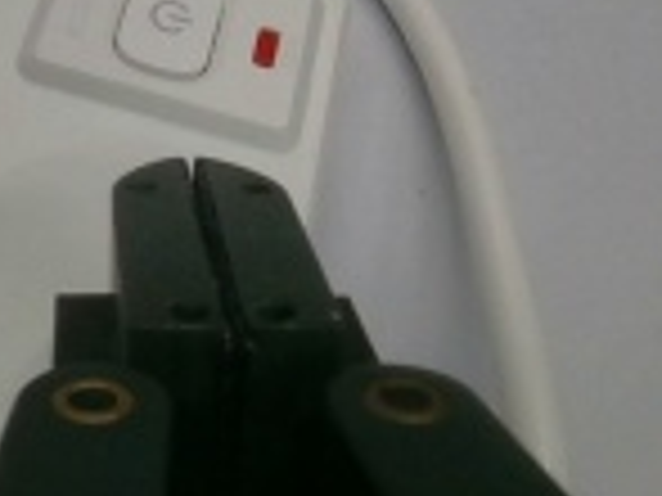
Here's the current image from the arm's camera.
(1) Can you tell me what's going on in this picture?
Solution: A dark gripper with its jaws nearly closed is in front of a white device that has a power button and a small red rectangle, with a thick white cable running alongside.
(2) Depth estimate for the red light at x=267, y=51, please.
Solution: It's roughly 0.136 meters from the lens.
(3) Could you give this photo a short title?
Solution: Gripper approaching a power switch
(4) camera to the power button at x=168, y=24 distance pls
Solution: I'd estimate 0.131 meters.
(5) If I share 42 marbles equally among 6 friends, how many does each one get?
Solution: Each friend gets 7 marbles.
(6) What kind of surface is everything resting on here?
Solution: It's a plain, pale grey surface.
